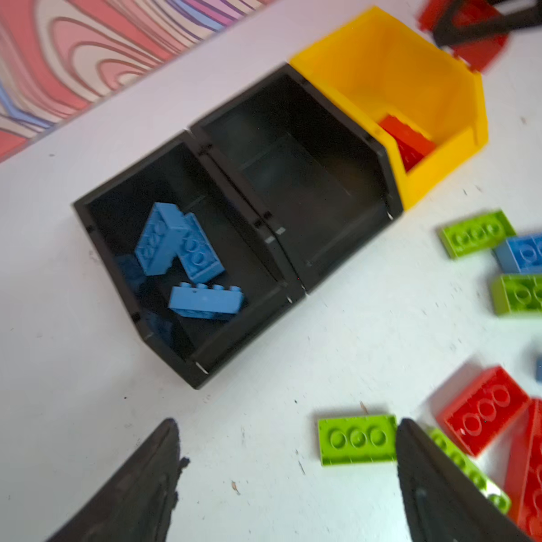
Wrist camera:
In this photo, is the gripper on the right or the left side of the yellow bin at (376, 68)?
left
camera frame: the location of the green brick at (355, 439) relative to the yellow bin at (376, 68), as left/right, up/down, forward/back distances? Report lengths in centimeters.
5.1 to the left, 35.2 down, 11.5 back
